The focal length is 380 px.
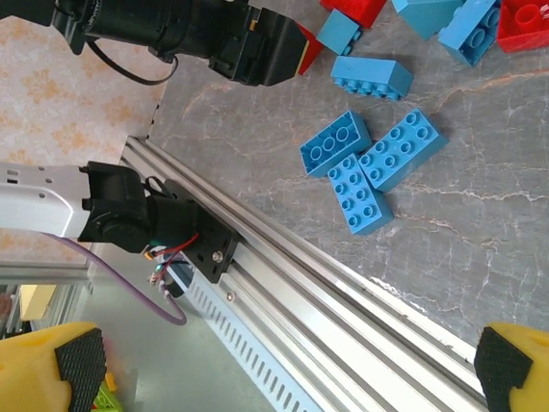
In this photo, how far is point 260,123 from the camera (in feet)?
1.469

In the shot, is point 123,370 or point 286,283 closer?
point 286,283

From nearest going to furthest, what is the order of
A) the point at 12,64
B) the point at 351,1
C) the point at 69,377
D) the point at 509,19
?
1. the point at 69,377
2. the point at 509,19
3. the point at 351,1
4. the point at 12,64

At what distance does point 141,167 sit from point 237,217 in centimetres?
29.9

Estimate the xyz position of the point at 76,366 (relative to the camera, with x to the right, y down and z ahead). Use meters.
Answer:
(-0.043, 0.035, 0.084)

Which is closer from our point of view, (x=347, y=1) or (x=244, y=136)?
(x=347, y=1)

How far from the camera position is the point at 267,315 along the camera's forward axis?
39.4cm

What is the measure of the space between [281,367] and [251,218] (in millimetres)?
160

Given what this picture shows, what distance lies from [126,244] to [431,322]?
0.321 meters

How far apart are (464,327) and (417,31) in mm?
229

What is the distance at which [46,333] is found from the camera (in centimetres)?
8.5

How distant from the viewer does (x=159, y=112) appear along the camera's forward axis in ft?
2.141

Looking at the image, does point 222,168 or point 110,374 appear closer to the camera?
point 222,168

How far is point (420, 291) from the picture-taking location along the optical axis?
0.281m

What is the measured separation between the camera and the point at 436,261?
0.275 meters

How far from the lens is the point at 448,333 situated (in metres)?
0.262

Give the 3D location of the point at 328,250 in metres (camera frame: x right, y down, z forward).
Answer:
(0.050, 0.041, 0.348)

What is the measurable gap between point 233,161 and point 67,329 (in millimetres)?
399

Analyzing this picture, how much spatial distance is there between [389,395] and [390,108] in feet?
0.765

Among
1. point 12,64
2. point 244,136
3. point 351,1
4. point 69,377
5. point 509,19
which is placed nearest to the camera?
point 69,377

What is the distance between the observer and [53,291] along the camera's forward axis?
900mm

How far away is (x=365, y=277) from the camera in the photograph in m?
0.317

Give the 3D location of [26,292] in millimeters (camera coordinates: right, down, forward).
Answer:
(-577, 200, 895)
